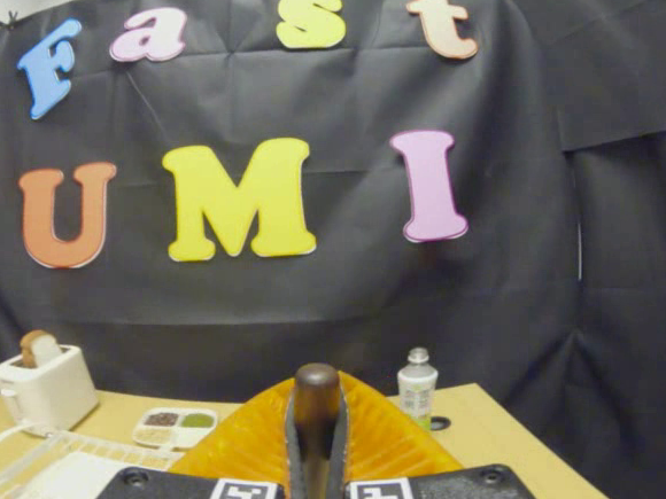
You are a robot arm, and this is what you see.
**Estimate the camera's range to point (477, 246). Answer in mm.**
Estimated at 902 mm.

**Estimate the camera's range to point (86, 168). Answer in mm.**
Estimated at 770 mm.

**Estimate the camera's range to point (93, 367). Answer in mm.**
Estimated at 785 mm.

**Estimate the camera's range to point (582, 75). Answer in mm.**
Estimated at 744 mm.

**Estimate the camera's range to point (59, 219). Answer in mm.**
Estimated at 762 mm.

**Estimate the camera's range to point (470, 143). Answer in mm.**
Estimated at 884 mm.

